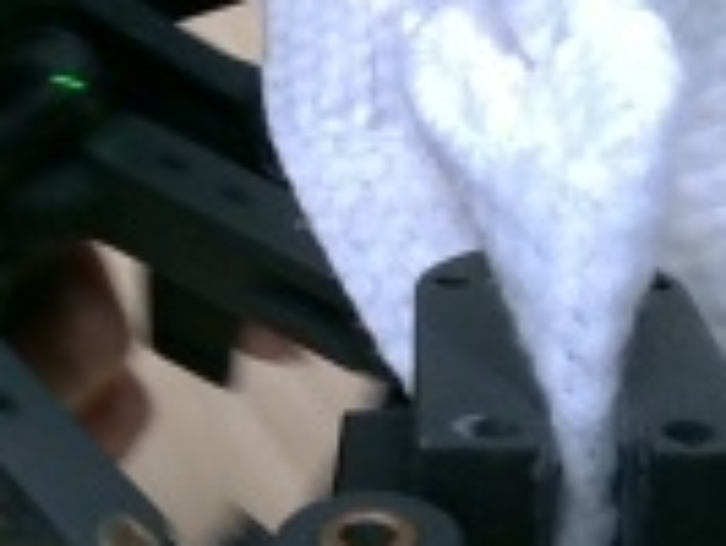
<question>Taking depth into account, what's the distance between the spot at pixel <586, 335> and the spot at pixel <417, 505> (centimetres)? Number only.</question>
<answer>2.2</answer>
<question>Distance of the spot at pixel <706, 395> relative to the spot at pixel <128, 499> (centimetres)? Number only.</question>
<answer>8.1</answer>
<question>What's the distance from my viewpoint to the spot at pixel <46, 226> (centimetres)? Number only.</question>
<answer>17.2</answer>
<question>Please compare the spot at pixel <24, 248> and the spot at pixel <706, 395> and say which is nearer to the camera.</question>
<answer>spot at pixel <706, 395></answer>
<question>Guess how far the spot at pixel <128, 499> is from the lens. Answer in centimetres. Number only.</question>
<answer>14.0</answer>
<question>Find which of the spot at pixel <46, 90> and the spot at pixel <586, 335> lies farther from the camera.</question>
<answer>spot at pixel <46, 90></answer>
